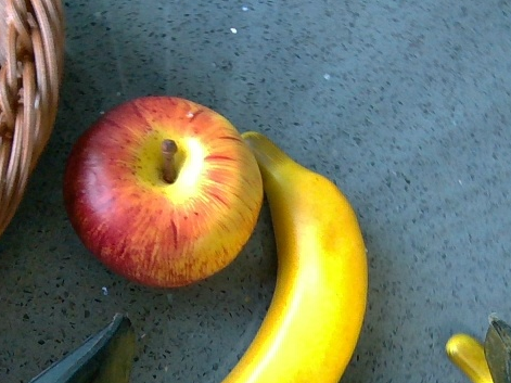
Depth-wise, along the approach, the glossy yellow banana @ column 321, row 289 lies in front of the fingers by 6.3 cm.
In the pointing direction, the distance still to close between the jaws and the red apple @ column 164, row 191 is 5.8 cm.
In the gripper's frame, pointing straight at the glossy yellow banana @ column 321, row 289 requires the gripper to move down.
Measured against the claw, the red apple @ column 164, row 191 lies left.
